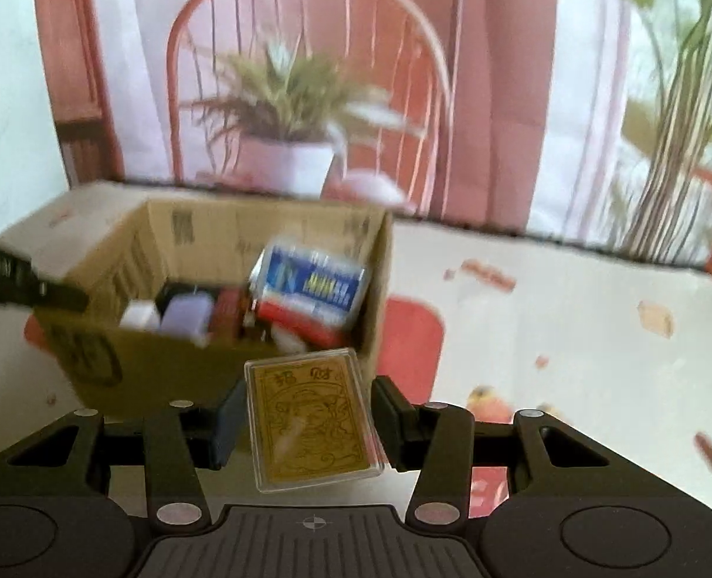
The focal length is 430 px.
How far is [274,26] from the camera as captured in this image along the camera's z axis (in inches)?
18.62

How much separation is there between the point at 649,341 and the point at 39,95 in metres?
1.49

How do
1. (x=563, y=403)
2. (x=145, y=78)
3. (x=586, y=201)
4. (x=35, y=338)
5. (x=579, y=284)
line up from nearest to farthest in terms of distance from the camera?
(x=563, y=403) → (x=35, y=338) → (x=579, y=284) → (x=586, y=201) → (x=145, y=78)

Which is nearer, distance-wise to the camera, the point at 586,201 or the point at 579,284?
the point at 579,284

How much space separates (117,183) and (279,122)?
0.34m

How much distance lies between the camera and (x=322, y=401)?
122 mm

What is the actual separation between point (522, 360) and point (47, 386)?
39.4cm

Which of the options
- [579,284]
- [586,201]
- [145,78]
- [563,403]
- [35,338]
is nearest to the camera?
[563,403]

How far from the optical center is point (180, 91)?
566 millimetres

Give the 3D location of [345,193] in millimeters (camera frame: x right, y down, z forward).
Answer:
(-14, -128, 584)

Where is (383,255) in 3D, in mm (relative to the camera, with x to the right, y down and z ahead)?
(18, -22, 289)

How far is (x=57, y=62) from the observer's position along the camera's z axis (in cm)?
58.1

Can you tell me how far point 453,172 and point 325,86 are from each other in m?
0.19

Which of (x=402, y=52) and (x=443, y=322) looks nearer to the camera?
(x=443, y=322)

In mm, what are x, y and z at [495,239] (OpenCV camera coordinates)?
(168, -58, 504)

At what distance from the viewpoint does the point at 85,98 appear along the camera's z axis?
2.019 feet

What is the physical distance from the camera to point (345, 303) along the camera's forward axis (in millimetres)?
317

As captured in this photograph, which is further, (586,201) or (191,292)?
(586,201)

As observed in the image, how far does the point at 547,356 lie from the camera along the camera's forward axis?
34.1 cm

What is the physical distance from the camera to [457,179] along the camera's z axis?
1.731 feet

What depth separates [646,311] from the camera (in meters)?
0.39

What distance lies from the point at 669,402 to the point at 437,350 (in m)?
0.21

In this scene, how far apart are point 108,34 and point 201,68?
0.650 feet
